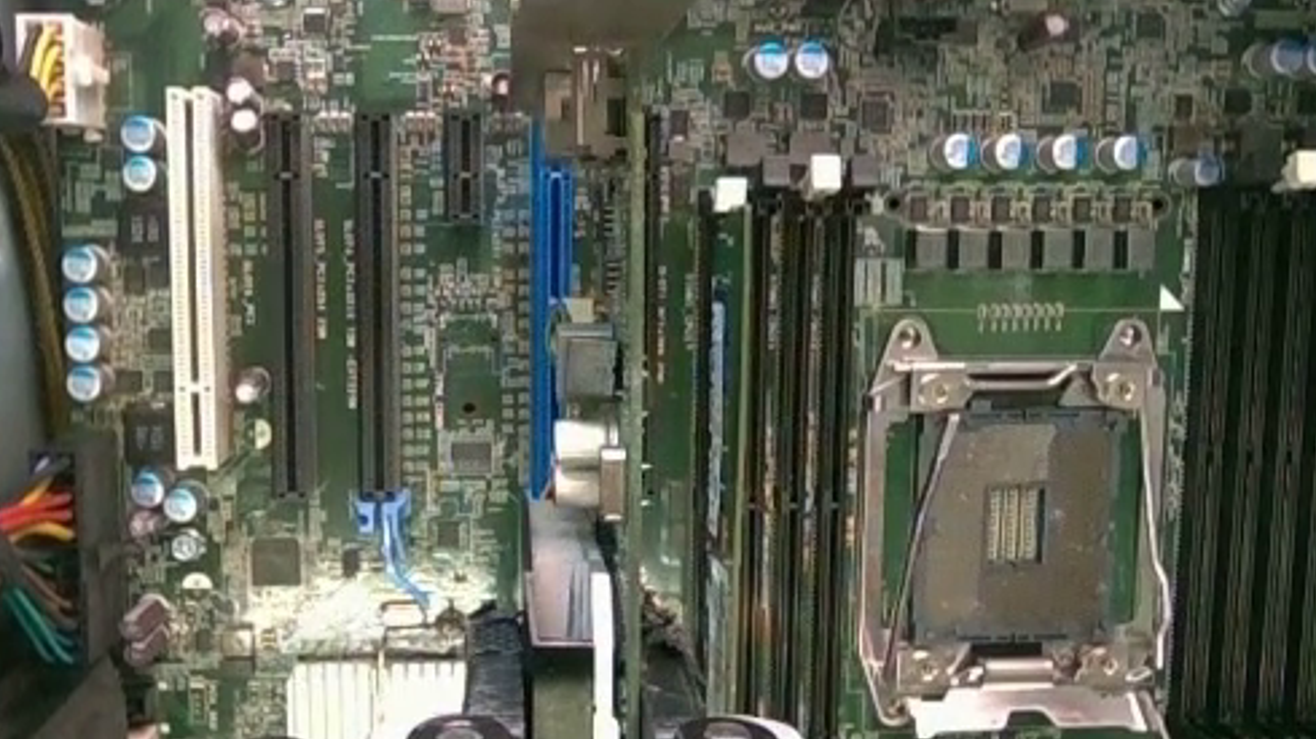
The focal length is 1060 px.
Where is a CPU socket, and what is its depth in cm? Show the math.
Position in the image: (1011, 552)
Endpoints: (1012, 358), (1012, 713)
Apparent span = 713 - 358 = 355 px
True span ≈ 8.7 cm
Depth = focal length × true span / apparent span = 1060 × 8.7 / 355 = 26.0 cm
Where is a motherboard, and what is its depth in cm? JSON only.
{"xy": [976, 235], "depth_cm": 24.8}
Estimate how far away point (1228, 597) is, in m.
0.264
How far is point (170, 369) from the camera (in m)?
0.251
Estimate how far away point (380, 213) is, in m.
0.248
